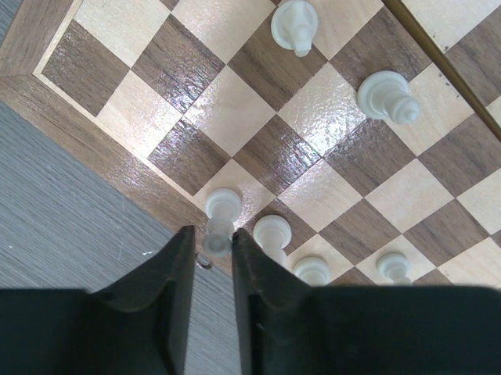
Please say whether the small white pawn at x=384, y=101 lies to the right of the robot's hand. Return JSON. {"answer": true}
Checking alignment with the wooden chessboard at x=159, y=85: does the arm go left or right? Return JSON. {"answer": "left"}
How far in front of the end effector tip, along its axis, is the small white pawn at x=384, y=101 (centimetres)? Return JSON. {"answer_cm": 2.7}
